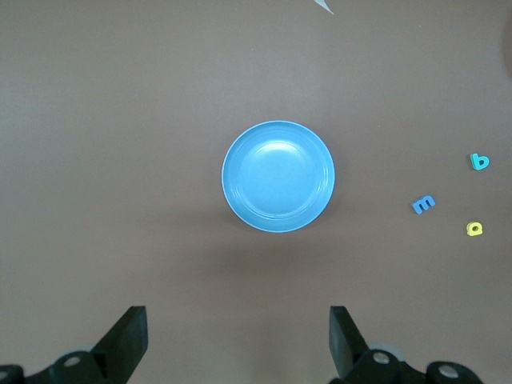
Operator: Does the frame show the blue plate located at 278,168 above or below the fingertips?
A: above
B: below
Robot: A: above
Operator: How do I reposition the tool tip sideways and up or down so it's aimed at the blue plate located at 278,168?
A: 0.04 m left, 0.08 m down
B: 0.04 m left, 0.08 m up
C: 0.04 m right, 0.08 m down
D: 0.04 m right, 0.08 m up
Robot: D: 0.04 m right, 0.08 m up
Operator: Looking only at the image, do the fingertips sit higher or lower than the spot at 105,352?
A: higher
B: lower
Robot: A: higher
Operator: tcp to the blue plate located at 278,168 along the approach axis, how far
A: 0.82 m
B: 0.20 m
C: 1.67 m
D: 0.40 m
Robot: D: 0.40 m
